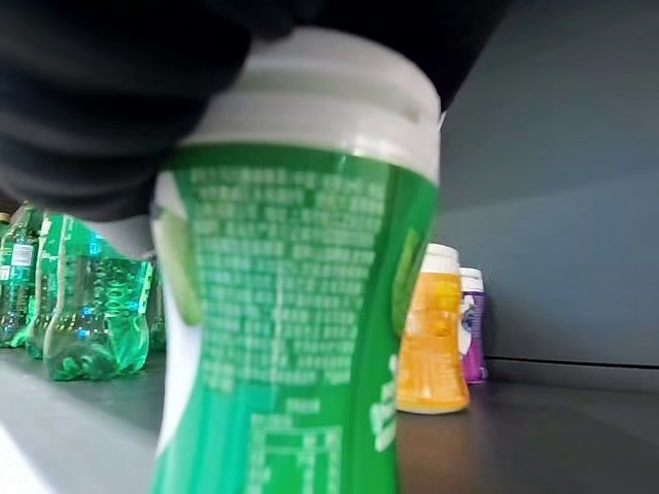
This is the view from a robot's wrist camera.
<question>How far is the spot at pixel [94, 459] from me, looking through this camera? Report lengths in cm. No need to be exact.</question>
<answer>11 cm.</answer>
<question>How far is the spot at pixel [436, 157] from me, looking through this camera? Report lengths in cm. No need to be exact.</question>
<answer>7 cm.</answer>
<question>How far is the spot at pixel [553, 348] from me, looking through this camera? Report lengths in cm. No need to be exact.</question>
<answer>36 cm.</answer>
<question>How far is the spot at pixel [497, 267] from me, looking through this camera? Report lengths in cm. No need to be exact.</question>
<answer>41 cm.</answer>
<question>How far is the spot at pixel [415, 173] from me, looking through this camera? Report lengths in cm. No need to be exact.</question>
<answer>6 cm.</answer>
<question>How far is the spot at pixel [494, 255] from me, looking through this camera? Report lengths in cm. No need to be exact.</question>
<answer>42 cm.</answer>
